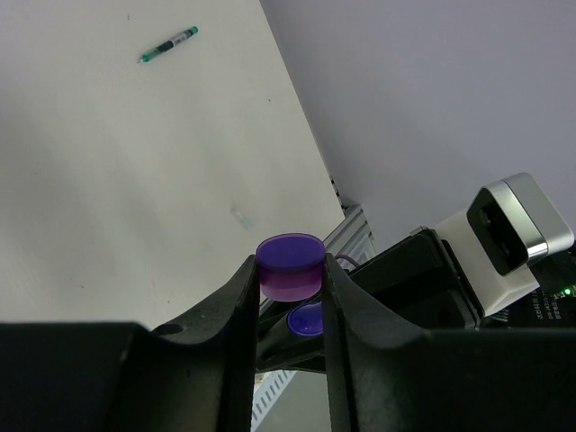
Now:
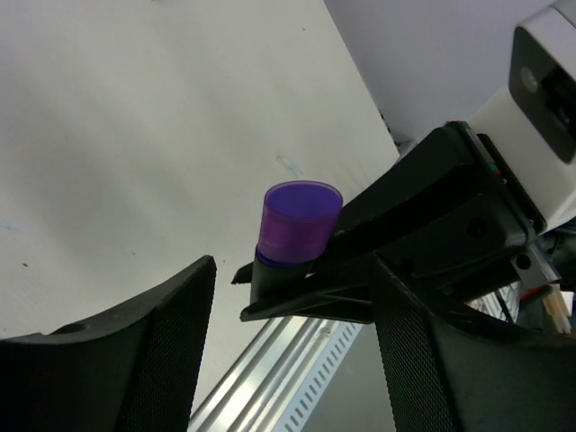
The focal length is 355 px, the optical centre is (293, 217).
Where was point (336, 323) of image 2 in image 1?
[270, 372]
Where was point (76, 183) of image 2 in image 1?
[38, 215]
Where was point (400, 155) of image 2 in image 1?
[347, 219]
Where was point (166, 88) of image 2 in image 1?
[137, 139]
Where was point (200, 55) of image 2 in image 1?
[173, 113]
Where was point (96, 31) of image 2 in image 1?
[82, 83]
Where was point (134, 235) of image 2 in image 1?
[86, 269]
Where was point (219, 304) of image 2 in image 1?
hidden
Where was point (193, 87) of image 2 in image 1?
[163, 140]
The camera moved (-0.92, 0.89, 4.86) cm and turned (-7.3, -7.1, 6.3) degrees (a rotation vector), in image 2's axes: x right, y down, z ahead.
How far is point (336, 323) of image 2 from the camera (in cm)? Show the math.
Match in image 1: (270, 372)
Lens distortion: small
With the camera's turn undone = (270, 372) rotated by (7.3, 7.1, -6.3) degrees = (328, 320)
Disparity in x = 328 - 336 = -8 px, too small to triangulate
Estimated depth ≈ 49.3 cm
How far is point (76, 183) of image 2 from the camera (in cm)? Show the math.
Match in image 1: (38, 215)
Lens distortion: small
With the camera's turn undone = (38, 215) rotated by (7.3, 7.1, -6.3) degrees = (97, 195)
Disparity in x = 97 - 76 = 21 px
Pixels from centre = 97 - 293 = -196 px
Depth = (focal length · move right - pixels from centre · move ahead) / disparity = (355 · (-0.92) - (-196) · 4.86) / 21 = (-326.6 - (-952.56)) / 21 = 625.96 / 21 = 29.8 cm
